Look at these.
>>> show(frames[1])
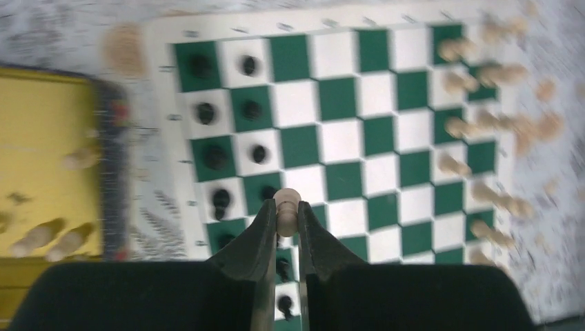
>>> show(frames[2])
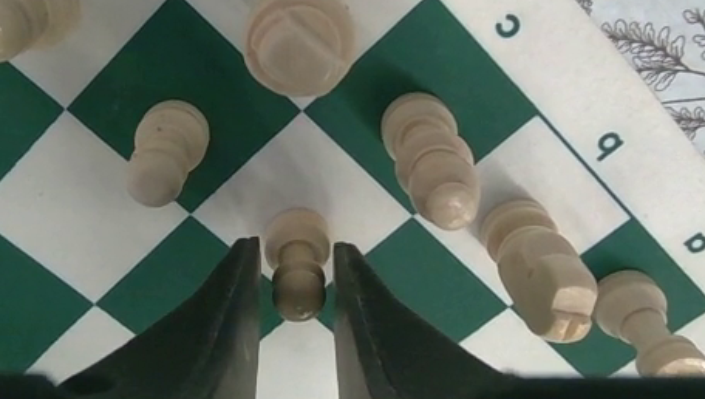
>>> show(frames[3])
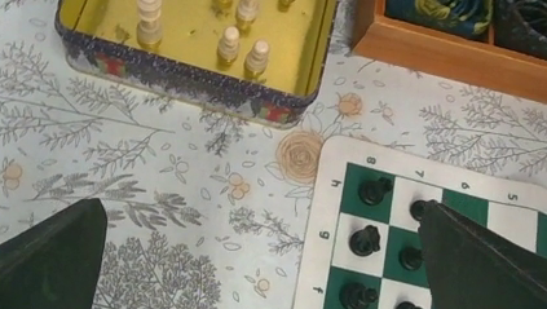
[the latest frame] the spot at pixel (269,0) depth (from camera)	17 in.
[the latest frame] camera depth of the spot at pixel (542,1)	17 in.
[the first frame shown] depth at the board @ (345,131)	10 in.
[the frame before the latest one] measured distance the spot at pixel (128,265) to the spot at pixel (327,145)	2 in.
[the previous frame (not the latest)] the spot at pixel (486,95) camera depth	6 in.
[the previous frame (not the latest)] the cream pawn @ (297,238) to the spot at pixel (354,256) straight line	1 in.
